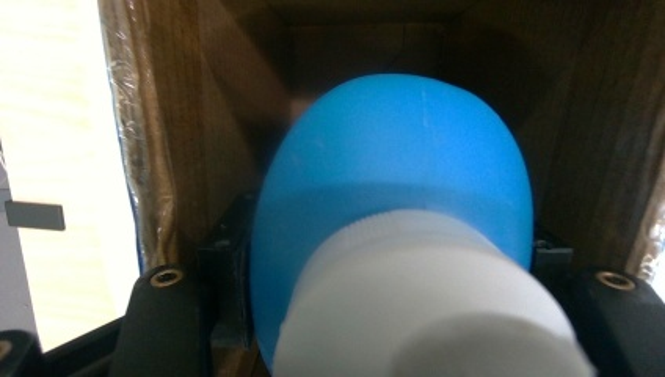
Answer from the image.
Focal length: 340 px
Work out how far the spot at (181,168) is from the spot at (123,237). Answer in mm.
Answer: 241
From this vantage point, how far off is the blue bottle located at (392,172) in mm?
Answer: 73
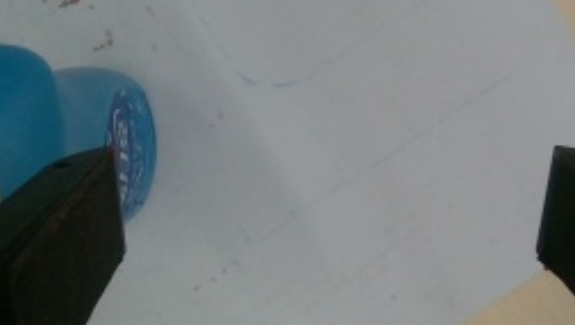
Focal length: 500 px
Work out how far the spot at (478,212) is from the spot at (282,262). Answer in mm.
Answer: 135
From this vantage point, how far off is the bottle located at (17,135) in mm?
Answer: 148
